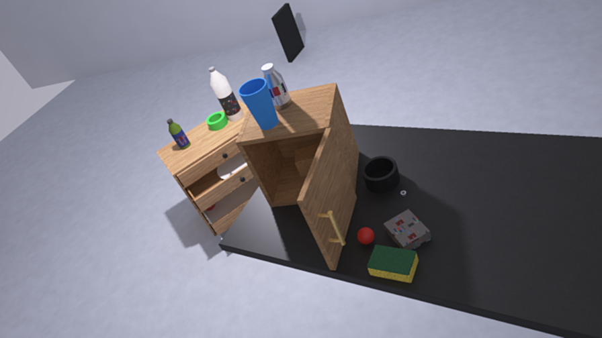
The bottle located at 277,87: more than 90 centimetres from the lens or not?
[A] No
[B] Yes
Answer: B
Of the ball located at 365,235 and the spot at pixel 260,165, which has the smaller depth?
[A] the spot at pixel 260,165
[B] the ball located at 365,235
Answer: B
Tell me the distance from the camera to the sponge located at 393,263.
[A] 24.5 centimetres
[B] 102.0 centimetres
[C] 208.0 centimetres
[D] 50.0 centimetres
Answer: B
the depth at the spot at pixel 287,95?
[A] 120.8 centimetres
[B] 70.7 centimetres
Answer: A
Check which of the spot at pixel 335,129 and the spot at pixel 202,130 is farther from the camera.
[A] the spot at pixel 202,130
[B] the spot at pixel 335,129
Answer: A
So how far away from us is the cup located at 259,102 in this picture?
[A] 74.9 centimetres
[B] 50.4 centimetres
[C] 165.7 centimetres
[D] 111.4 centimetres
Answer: D
